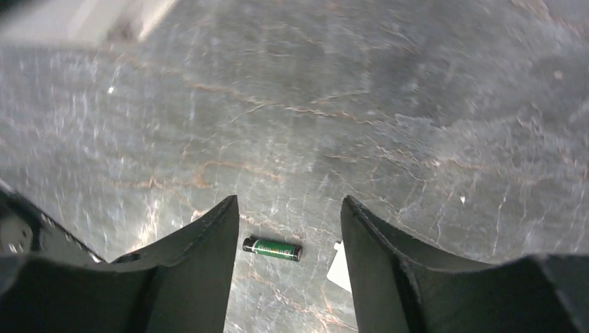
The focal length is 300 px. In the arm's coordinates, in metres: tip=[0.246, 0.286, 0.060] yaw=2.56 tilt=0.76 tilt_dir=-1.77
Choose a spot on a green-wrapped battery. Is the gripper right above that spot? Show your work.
Green-wrapped battery: pixel (285, 251)
Spot straight below the gripper: (317, 178)
Offset right in the picture ≈ -0.023 m
Offset up in the picture ≈ -0.056 m
Picture right, in the arm's axes = (cos(yaw), sin(yaw)) = (cos(2.56), sin(2.56)) = (-0.836, 0.549)
Picture up, in the arm's axes = (-sin(yaw), cos(yaw)) = (-0.549, -0.836)
Move = offset right * picture right + offset up * picture up = -0.023 * (-0.836, 0.549) + (-0.056) * (-0.549, -0.836) = (0.050, 0.034) m
Target = tip + move = (0.246, 0.286) + (0.050, 0.034) = (0.296, 0.320) m
Length of the move = sqrt(0.050^2 + 0.034^2) = 0.060 m
Lined up (within 0.02 m)? 0.060 >= 0.02, so no
